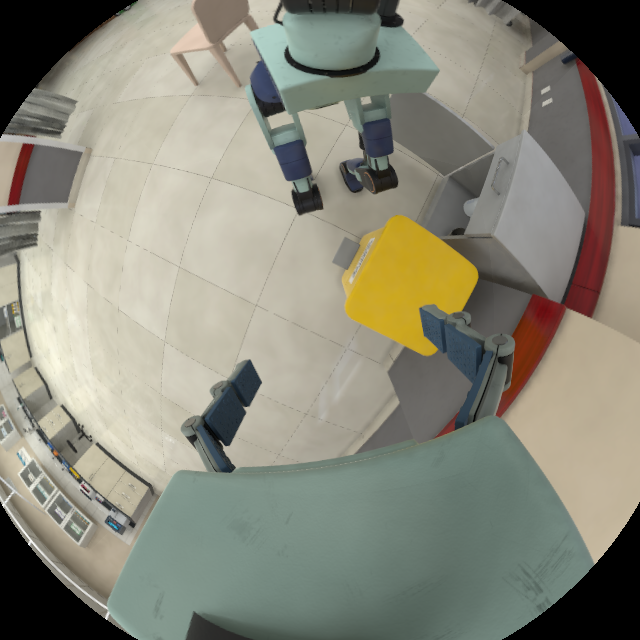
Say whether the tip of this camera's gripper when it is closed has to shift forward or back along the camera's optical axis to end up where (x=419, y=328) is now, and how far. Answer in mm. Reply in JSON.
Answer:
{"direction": "forward", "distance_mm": 444}

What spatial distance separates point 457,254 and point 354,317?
1.182 feet

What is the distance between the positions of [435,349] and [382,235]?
0.384m

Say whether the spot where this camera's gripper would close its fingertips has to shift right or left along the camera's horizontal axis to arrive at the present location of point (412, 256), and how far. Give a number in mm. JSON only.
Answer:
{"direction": "right", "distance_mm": 239}

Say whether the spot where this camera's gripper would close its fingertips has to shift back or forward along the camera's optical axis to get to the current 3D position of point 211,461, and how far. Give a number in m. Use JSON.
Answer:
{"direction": "back", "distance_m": 0.096}

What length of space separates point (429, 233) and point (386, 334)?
12.39 inches

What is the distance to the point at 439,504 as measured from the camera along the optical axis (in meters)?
0.024

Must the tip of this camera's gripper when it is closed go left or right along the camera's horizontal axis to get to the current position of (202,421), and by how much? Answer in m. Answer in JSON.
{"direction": "left", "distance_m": 0.079}

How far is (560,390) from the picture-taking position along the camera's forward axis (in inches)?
11.05

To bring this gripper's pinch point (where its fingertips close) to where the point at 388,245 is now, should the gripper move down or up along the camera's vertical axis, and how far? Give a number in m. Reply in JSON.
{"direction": "up", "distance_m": 0.219}

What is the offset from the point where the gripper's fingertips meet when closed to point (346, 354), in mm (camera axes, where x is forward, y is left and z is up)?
(1172, -150, -189)

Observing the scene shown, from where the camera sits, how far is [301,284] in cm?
122.1

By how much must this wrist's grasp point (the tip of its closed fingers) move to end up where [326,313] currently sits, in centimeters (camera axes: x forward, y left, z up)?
(109.7, -2.5, 5.9)

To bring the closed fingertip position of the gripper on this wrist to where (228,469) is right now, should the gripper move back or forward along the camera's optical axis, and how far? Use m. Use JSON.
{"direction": "back", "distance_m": 0.099}

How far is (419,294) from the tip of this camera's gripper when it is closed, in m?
0.502

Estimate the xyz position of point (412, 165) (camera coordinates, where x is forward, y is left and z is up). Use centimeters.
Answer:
(96.8, -52.4, 87.5)

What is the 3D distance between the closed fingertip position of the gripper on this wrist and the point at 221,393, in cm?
9.0

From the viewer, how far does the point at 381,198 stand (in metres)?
1.048

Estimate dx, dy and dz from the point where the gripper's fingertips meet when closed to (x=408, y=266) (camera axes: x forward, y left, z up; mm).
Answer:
(391, -229, 168)

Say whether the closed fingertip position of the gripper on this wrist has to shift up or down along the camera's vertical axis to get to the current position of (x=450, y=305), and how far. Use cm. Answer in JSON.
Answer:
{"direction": "up", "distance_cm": 6.6}
